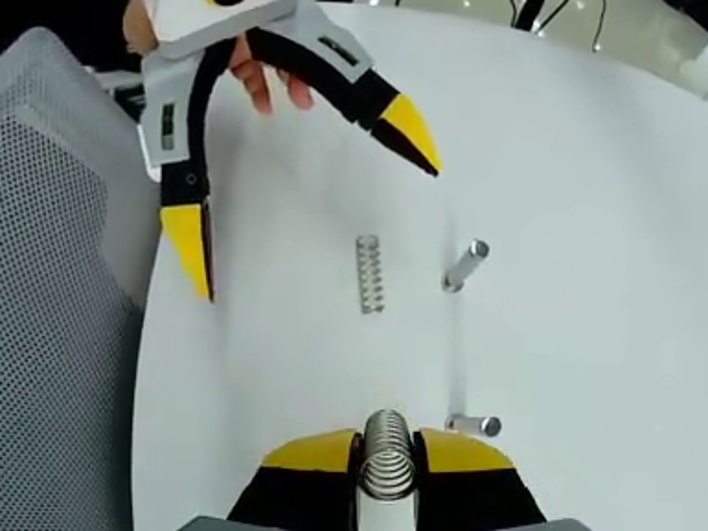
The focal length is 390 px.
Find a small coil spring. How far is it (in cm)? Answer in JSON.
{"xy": [368, 261], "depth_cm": 27.0}
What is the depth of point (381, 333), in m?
0.252
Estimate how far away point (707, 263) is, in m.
0.312
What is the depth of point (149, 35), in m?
0.161
